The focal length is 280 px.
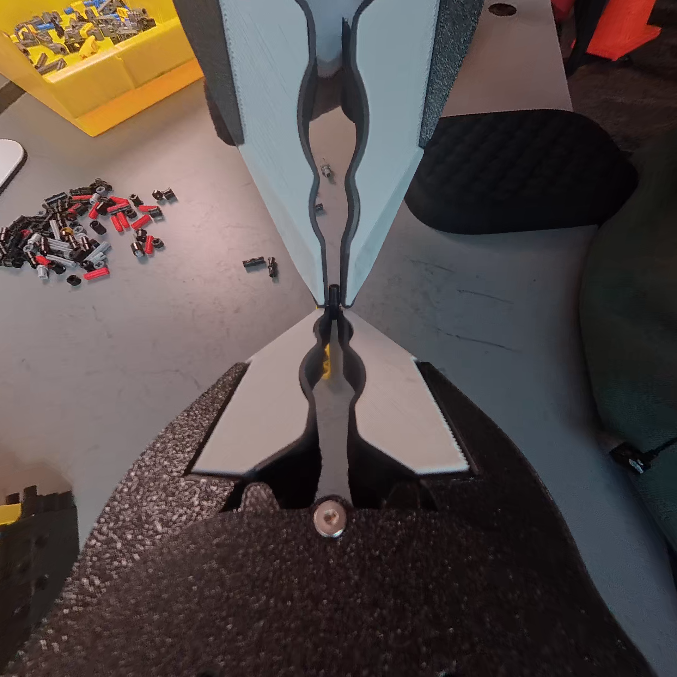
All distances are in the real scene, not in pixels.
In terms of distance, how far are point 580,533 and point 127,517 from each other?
19.8cm

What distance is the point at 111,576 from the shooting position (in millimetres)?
48

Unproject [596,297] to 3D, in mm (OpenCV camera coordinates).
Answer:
(155, -25, 171)

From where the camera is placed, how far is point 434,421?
0.250 feet

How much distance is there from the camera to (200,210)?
0.240 m

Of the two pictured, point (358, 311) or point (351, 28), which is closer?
point (351, 28)

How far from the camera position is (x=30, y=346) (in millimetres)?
191

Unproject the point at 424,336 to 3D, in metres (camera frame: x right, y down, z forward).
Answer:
(0.058, -0.002, 0.191)

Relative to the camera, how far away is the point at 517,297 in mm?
202

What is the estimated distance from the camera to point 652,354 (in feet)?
0.452

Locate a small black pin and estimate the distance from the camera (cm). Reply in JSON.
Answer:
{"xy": [333, 294], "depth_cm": 12.7}

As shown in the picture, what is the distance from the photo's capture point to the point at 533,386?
0.176m

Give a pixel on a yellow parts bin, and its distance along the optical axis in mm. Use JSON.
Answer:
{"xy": [110, 91], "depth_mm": 256}

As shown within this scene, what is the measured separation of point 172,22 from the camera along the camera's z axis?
10.35 inches

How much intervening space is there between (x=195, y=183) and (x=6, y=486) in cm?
24.7

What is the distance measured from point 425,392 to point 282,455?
1.76 inches

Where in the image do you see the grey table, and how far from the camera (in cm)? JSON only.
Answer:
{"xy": [146, 366], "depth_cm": 18.4}

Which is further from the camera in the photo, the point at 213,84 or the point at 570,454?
the point at 570,454

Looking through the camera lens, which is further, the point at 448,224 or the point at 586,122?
the point at 586,122

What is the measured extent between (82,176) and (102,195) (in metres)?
0.039
